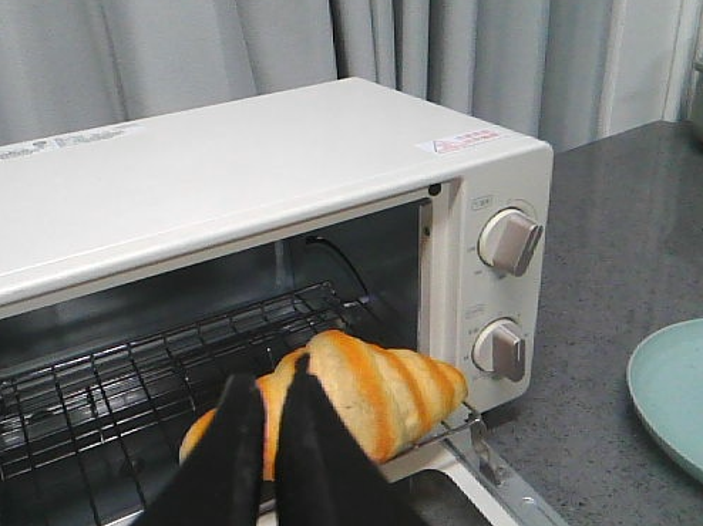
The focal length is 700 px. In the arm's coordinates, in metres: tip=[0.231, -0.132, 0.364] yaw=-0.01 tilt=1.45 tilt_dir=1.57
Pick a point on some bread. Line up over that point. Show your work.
Bread: at (390, 395)
Spot straight below the gripper: below the picture
Gap right in the picture ≈ 0.050 m
Gap up in the picture ≈ 0.176 m
Picture right, in the arm's axes = (cos(yaw), sin(yaw)) = (cos(-0.01), sin(-0.01)) = (1.000, -0.010)
Picture up, in the arm's axes = (-sin(yaw), cos(yaw)) = (0.010, 1.000)
Move = gap right × picture right + gap up × picture up = 0.050 × (1.000, -0.010) + 0.176 × (0.010, 1.000) = (0.052, 0.175) m
Target = tip + move = (0.231, -0.132) + (0.052, 0.175) = (0.283, 0.043) m
Distance to move = √(0.052² + 0.175²) = 0.183 m
Already lined up (within 0.02 m)? 0.183 ≥ 0.02, so no
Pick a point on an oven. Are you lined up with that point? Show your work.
Oven: at (59, 296)
Spot straight below the gripper: below the picture
Gap right in the picture ≈ -0.093 m
Gap up in the picture ≈ 0.163 m
Picture right, in the arm's axes = (cos(yaw), sin(yaw)) = (cos(-0.01), sin(-0.01)) = (1.000, -0.010)
Picture up, in the arm's axes = (-sin(yaw), cos(yaw)) = (0.010, 1.000)
Move = gap right × picture right + gap up × picture up = -0.093 × (1.000, -0.010) + 0.163 × (0.010, 1.000) = (-0.091, 0.164) m
Target = tip + move = (0.231, -0.132) + (-0.091, 0.164) = (0.140, 0.032) m
Distance to move = √((-0.091)² + 0.164²) = 0.188 m
Lined up (within 0.02 m)? 0.188 ≥ 0.02, so no
